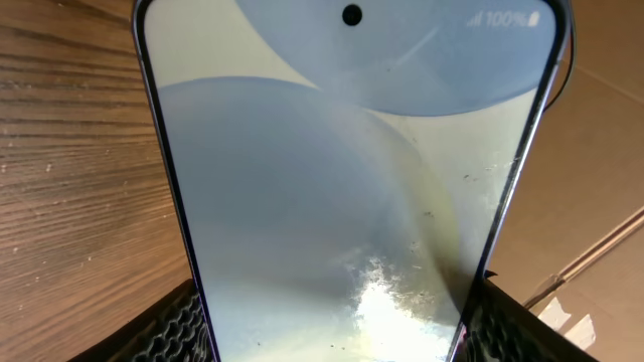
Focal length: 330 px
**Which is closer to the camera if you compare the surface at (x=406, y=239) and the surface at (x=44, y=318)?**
The surface at (x=406, y=239).

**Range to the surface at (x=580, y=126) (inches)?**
28 inches.

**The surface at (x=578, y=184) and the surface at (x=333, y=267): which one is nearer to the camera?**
The surface at (x=333, y=267).

